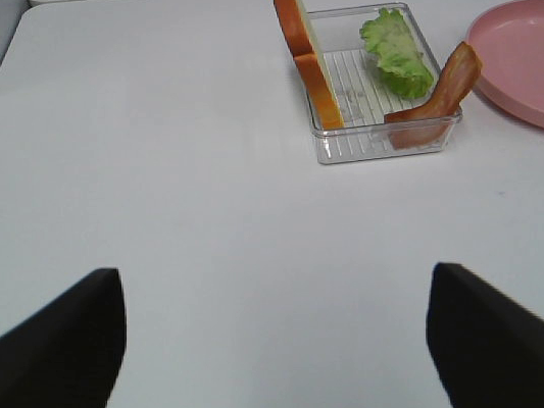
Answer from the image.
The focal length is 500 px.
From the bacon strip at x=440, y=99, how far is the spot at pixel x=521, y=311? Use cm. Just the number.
39.9

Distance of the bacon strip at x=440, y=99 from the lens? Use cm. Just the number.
46.1

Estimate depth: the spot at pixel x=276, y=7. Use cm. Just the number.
42.8

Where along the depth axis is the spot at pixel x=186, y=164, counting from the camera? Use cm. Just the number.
48.3

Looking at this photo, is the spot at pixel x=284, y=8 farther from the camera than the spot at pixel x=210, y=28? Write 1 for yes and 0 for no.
0

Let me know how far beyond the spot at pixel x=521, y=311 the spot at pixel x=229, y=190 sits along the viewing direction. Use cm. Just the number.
36.6

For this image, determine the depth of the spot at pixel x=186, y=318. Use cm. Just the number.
38.9

